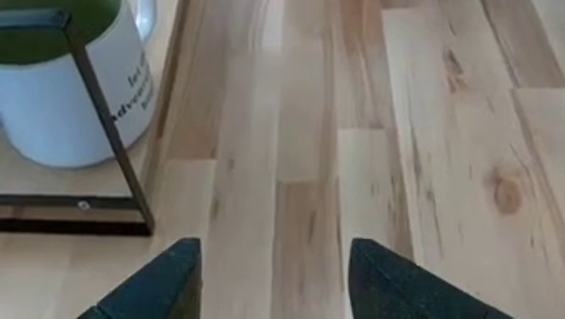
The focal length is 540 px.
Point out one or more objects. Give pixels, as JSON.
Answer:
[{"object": "wire rack", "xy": [102, 109]}]

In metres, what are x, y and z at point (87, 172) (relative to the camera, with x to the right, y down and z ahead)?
(-0.122, 0.008, 0.328)

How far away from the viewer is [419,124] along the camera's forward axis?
0.412 m

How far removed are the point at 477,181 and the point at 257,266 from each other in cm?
16.2

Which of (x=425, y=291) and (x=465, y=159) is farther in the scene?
(x=465, y=159)

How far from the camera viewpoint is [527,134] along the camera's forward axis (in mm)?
405

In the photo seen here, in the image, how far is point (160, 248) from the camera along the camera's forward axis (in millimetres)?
349

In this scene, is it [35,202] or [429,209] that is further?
[429,209]

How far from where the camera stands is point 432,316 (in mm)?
74

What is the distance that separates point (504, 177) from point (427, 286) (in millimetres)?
322

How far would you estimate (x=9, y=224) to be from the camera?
357 millimetres

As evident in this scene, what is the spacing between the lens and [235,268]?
0.339 m

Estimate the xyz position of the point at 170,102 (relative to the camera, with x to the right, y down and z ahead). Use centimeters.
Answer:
(-9.1, -4.6, 43.1)

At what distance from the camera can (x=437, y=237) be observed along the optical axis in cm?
35.3

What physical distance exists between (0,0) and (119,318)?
0.305m

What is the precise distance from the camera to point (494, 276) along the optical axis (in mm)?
336

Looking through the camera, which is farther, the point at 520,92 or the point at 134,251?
the point at 520,92

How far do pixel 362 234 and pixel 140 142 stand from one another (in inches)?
6.09
